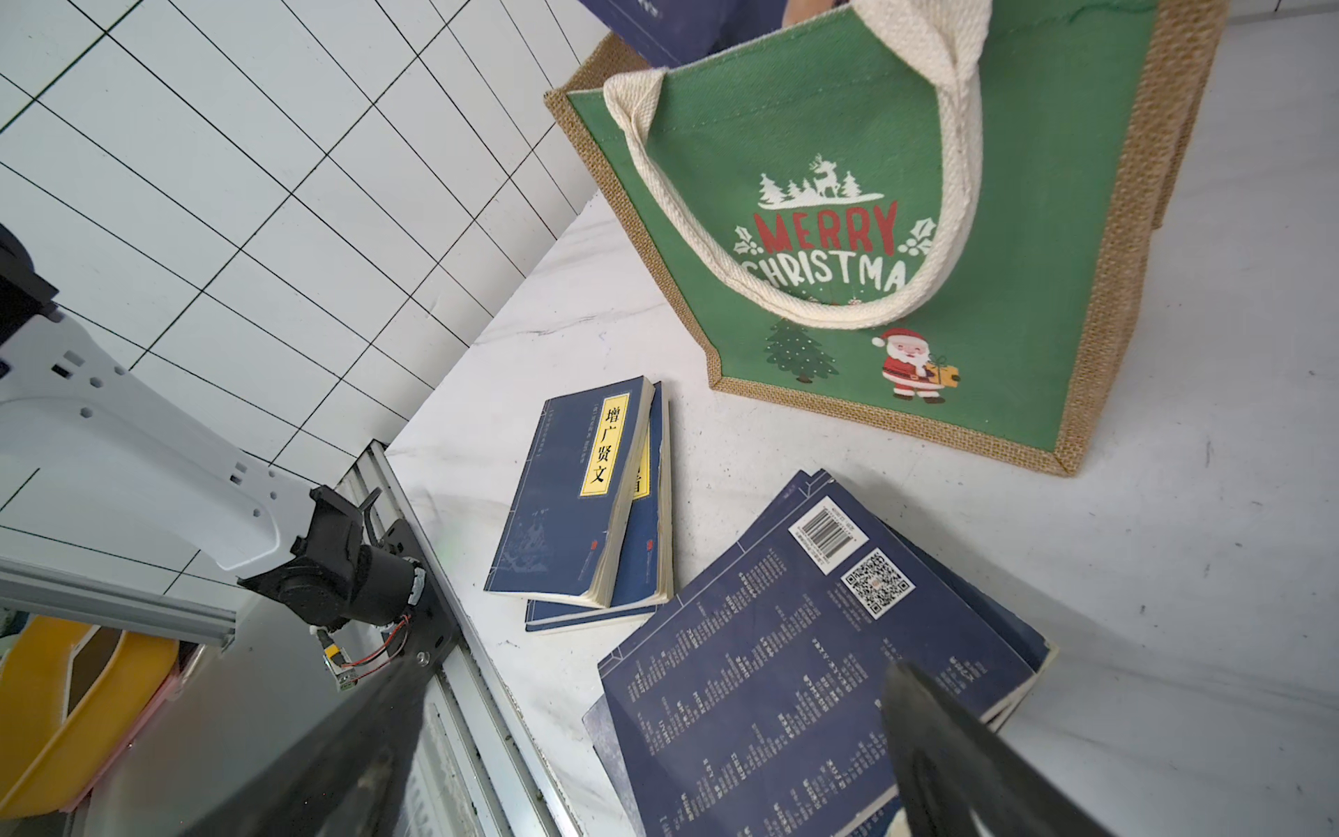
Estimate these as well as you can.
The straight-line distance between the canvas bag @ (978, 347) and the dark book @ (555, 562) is 30.8 centimeters.
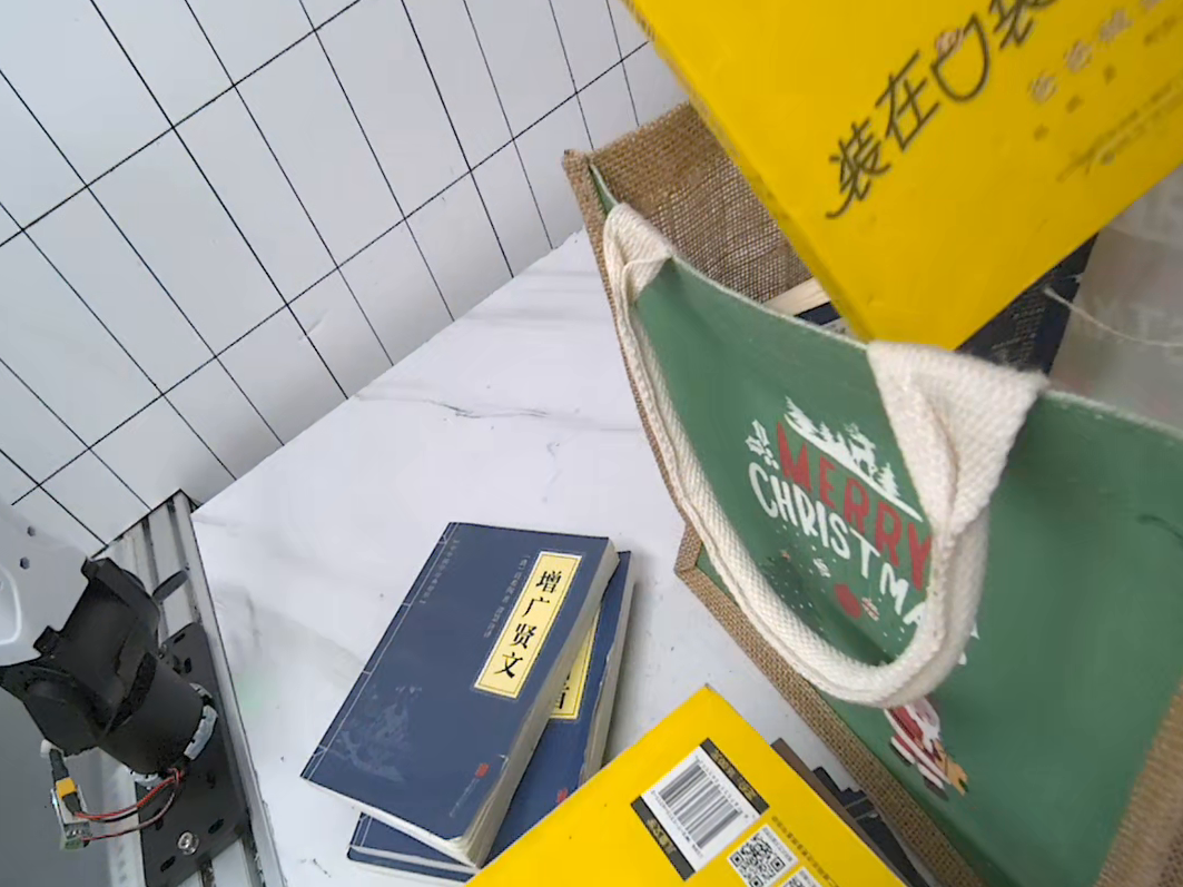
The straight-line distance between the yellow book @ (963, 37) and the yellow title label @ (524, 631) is 32.1 centimeters.
